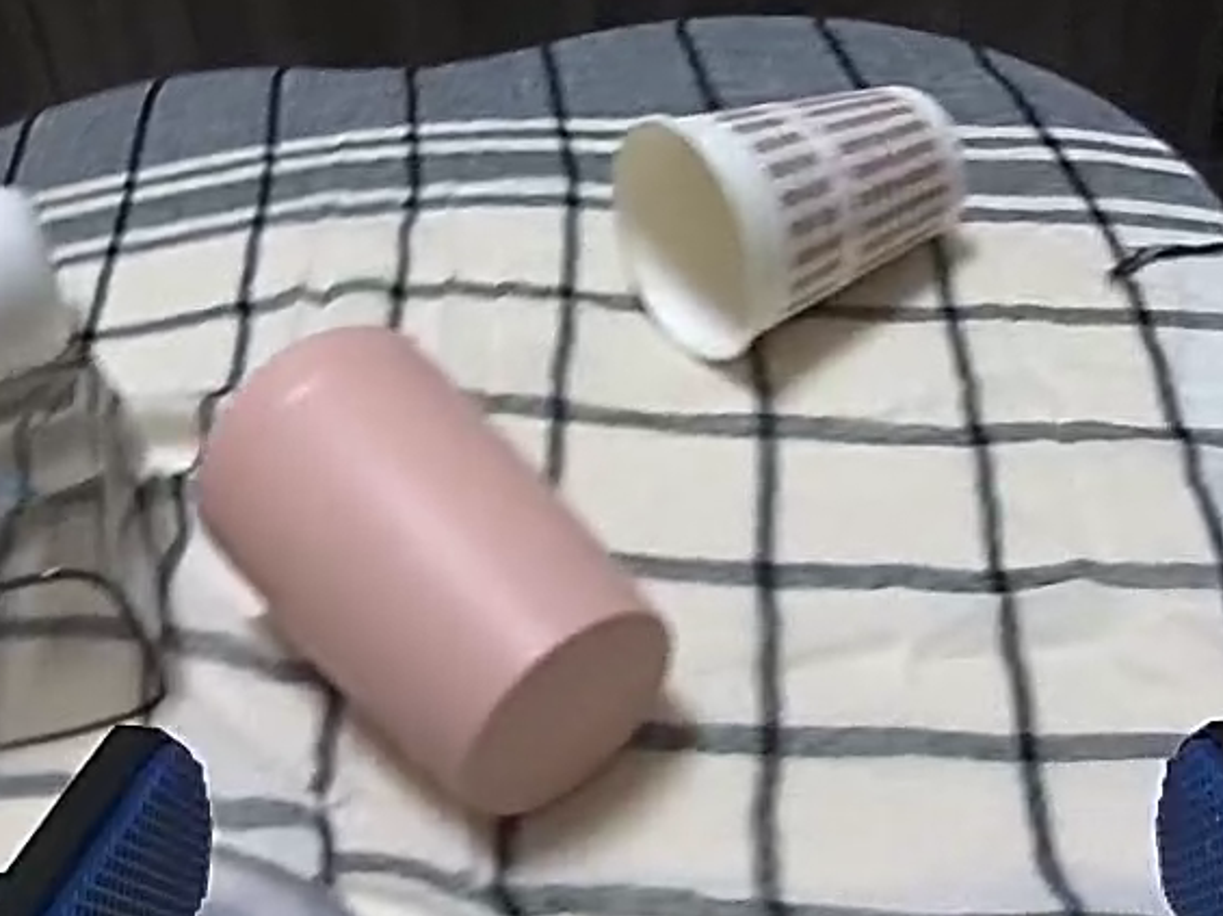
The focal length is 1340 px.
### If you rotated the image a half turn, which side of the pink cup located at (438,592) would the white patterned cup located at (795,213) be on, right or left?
left

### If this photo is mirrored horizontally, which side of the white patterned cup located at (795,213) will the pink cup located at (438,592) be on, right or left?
right

